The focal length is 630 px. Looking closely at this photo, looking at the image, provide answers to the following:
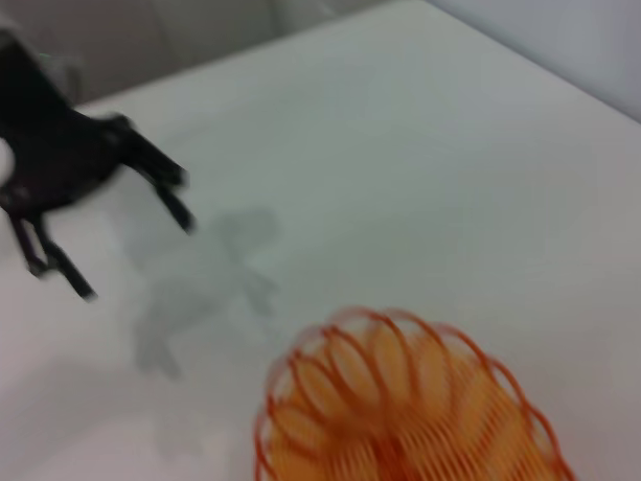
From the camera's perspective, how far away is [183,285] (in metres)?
0.498

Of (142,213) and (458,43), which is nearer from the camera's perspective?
(142,213)

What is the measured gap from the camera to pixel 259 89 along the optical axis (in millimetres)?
723

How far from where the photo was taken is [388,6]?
841 millimetres

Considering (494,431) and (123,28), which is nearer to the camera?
(494,431)

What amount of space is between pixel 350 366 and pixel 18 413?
232 millimetres

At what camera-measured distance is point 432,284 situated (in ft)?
1.505

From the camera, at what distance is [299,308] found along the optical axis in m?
0.460

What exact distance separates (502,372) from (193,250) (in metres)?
0.277

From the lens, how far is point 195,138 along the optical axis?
0.663 metres

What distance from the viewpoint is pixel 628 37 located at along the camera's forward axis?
21.35 inches

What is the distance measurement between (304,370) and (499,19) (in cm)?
51.9

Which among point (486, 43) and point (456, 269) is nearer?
point (456, 269)

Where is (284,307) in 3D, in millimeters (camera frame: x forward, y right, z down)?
(463, -26, 49)

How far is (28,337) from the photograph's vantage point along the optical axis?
0.482m

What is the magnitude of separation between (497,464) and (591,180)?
294mm

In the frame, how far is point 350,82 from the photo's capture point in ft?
2.308

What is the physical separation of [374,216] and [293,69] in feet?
0.975

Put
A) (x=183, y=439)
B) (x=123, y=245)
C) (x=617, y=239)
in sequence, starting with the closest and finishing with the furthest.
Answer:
1. (x=183, y=439)
2. (x=617, y=239)
3. (x=123, y=245)

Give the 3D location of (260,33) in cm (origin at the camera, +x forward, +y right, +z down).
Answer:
(163.8, -15.3, -53.1)

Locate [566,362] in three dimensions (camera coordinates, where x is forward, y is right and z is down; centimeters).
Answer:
(39.3, 15.2, 7.6)

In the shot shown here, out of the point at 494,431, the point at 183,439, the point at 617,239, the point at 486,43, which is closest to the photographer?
the point at 494,431

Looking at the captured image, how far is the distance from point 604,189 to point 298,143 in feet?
0.924
